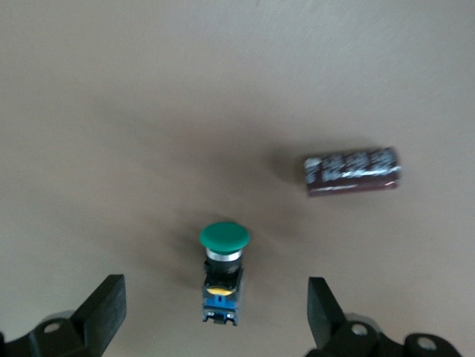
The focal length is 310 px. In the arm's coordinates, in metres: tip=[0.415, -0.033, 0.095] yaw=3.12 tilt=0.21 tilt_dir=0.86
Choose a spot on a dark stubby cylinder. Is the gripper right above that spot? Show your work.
Dark stubby cylinder: at (362, 170)
Where the gripper would land: (241, 211)
Error right in the image ≈ 0.085 m
Error up in the image ≈ 0.045 m
Image right, in the arm's axes = (cos(yaw), sin(yaw)) = (cos(3.12), sin(3.12)) = (-1.000, 0.022)
Image up, in the arm's axes = (-sin(yaw), cos(yaw)) = (-0.022, -1.000)
Move = error right · image right + error up · image up = 0.085 · (-1.000, 0.022) + 0.045 · (-0.022, -1.000) = (-0.086, -0.043) m
New position = tip + move = (0.415, -0.033) + (-0.086, -0.043) = (0.329, -0.076) m
Length of the move = √((-0.086)² + (-0.043)²) = 0.096 m
Lined up (within 0.02 m)? 0.096 ≥ 0.02, so no
